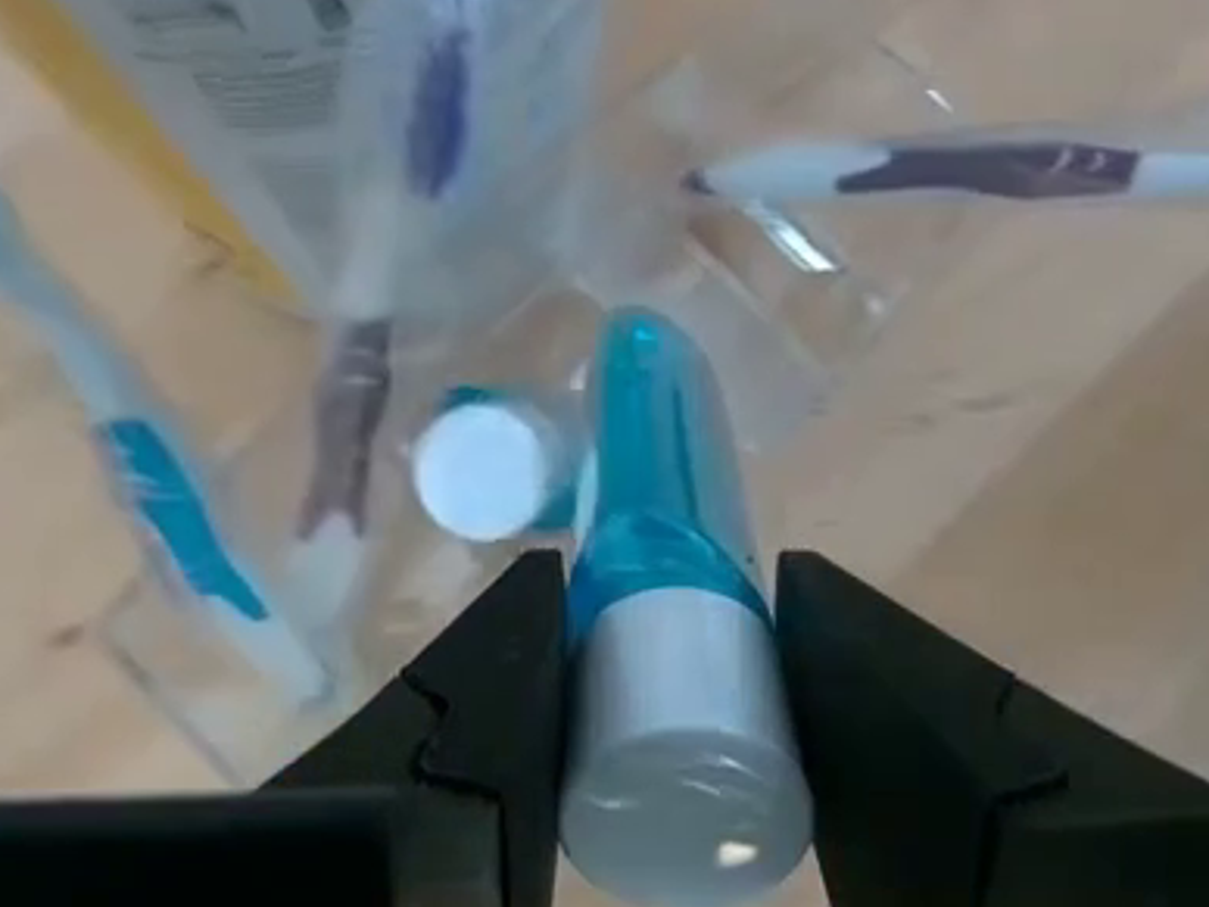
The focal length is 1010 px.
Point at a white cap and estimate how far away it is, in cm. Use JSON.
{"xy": [484, 453], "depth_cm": 16.2}
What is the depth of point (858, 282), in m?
0.269
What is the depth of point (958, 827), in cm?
6.4
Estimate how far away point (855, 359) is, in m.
0.266
